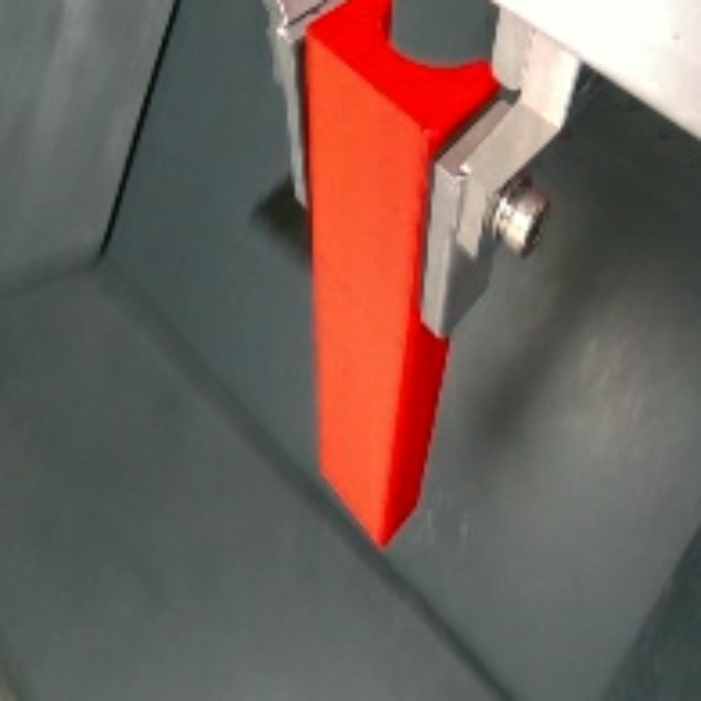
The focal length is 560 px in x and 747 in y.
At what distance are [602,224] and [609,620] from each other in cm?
17.8

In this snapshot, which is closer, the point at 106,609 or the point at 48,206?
the point at 106,609

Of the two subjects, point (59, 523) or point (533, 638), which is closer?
point (533, 638)

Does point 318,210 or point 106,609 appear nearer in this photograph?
point 318,210

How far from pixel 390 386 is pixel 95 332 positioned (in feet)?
1.355

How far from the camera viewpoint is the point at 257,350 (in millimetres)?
457

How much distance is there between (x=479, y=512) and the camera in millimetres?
369

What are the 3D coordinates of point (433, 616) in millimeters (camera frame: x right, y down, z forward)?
(57, 138, 387)

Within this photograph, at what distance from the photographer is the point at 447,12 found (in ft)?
1.228

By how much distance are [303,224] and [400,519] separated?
21.3 cm

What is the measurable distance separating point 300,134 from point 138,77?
41.7 cm

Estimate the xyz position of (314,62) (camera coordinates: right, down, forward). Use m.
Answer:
(-0.008, -0.050, 0.128)

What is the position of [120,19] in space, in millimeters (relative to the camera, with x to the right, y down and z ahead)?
(-199, -215, 483)

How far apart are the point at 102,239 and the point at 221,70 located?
17.2 centimetres

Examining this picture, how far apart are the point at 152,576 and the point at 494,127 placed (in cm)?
36.7

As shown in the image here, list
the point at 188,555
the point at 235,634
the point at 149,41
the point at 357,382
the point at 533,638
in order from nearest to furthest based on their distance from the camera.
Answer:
the point at 357,382
the point at 533,638
the point at 235,634
the point at 188,555
the point at 149,41

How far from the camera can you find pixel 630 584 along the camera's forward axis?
0.326 metres

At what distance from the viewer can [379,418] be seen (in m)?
0.183

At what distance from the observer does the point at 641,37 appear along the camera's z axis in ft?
0.216

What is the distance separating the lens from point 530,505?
0.353 metres

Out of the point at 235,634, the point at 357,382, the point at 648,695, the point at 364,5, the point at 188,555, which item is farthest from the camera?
the point at 188,555

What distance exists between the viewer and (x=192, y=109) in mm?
487

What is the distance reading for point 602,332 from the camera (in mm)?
331
